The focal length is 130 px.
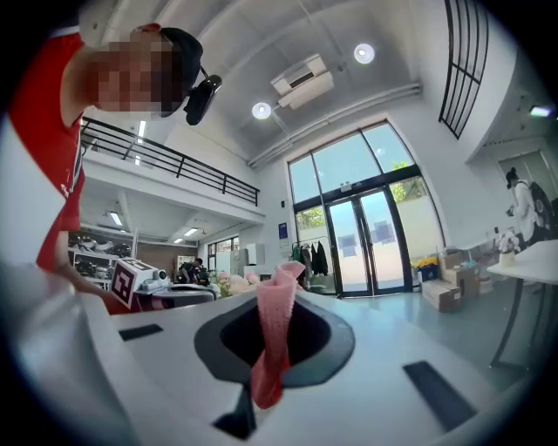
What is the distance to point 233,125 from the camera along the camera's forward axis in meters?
3.621

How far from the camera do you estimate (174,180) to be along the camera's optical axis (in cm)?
216.5

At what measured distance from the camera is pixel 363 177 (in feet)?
9.550

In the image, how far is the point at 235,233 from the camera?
4.900 m

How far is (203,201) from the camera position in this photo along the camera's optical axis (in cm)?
268.5

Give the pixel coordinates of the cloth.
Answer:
(274, 341)

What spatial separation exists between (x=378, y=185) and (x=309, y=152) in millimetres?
2374

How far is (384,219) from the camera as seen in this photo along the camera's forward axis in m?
2.516

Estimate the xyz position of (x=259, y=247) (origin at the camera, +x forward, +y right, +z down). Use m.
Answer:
(3.936, -0.708, 0.769)

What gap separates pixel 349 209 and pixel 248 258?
3188mm

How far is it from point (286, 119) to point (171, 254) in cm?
765.9

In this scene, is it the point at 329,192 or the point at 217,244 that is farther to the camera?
the point at 217,244

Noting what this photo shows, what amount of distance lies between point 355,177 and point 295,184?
1805 millimetres

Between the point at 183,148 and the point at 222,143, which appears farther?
the point at 222,143

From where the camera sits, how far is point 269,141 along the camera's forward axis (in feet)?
14.556

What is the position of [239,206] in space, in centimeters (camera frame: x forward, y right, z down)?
(347.0, -118.4, -44.3)

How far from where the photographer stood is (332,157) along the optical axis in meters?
3.484
